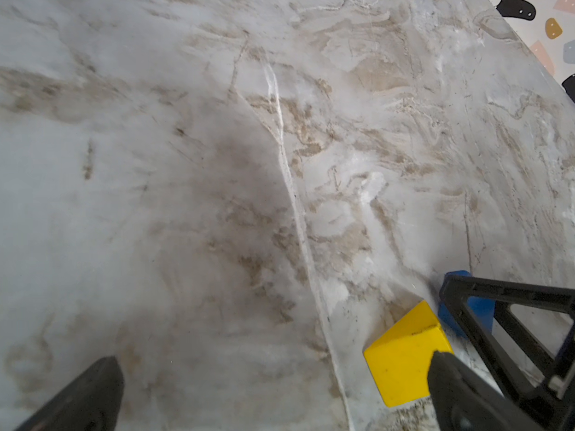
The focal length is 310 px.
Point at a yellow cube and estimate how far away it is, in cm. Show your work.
Position in the image: (403, 353)
Edge pixels: (372, 374), (446, 337)
Apparent size = √((446 - 372)² + (374 - 337)²) = 83 px
Real size ≈ 4.2 cm
Distance = focal length × real size / apparent size = 310 × 4.2 / 83 = 15.7 cm
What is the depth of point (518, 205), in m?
0.28
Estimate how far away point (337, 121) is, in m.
0.21
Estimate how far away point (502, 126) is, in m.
0.31
